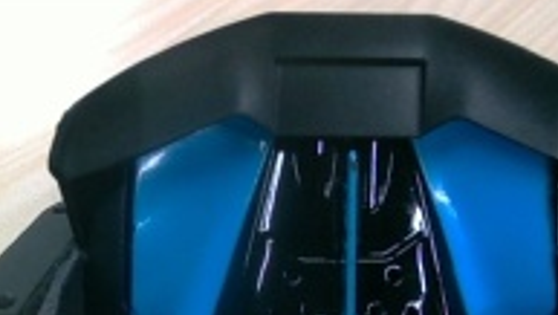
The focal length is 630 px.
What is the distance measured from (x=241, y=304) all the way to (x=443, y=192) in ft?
0.086

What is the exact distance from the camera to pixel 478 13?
36.1cm

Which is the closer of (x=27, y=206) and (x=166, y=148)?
(x=166, y=148)

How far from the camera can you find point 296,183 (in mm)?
72

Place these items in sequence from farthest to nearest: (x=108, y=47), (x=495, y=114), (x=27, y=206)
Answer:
(x=108, y=47) > (x=27, y=206) > (x=495, y=114)

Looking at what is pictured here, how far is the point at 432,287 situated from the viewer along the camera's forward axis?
0.234 feet

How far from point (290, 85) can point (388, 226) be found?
0.76 inches

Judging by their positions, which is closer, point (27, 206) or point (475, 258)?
point (475, 258)

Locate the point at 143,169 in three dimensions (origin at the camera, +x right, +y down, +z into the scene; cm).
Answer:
(-1.6, 0.1, 7.2)

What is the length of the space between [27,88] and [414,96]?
0.260 metres

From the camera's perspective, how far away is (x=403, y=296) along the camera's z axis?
0.072 m

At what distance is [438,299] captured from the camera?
0.072m

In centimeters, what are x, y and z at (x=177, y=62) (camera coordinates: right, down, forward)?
(-1.2, -1.1, 7.2)

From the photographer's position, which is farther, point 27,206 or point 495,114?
point 27,206

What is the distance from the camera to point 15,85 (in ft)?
0.958

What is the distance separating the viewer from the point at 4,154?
0.882 ft

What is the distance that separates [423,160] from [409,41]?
0.042 feet

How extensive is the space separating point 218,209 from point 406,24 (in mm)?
29

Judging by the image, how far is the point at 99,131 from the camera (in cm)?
7.3

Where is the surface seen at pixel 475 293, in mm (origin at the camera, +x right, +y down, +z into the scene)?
(22, 16, 71)

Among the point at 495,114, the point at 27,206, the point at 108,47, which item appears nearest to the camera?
the point at 495,114

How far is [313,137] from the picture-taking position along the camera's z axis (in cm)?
7.0

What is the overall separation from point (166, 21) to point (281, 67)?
0.271 meters
